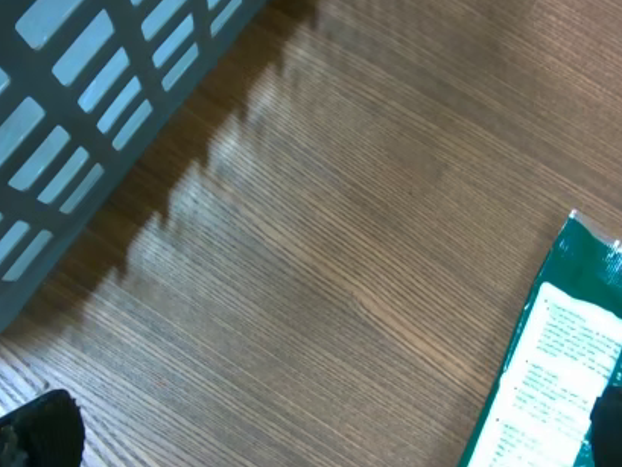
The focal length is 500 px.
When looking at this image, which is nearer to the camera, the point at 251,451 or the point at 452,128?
the point at 251,451

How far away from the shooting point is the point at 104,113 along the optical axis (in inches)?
8.46

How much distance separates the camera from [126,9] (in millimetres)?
185

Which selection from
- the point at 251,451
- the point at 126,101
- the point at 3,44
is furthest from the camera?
the point at 251,451

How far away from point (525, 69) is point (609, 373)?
0.614ft

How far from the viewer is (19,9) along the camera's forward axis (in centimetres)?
14.4

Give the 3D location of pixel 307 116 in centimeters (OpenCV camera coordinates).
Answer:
(-0.1, -6.9, 29.4)

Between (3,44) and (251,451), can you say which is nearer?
(3,44)

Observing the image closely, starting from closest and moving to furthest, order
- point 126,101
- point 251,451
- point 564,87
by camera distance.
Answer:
point 126,101 → point 251,451 → point 564,87

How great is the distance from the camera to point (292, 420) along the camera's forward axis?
0.255 m

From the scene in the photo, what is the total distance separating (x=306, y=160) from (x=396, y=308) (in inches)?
3.88

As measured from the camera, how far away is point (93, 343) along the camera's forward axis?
26.4cm

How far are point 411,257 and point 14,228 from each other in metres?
0.190

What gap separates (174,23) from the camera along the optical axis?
0.719ft

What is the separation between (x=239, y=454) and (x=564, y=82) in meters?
0.290

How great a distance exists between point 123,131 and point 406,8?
191mm

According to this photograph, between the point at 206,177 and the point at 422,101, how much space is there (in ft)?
0.447

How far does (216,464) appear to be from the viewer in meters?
0.250

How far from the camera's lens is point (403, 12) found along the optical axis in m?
0.312

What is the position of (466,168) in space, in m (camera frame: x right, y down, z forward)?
(0.092, -0.039, 0.288)

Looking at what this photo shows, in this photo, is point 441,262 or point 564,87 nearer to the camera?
point 441,262

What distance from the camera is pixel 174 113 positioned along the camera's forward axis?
11.43 inches

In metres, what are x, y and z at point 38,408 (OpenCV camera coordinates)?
(-0.045, 0.029, 0.083)
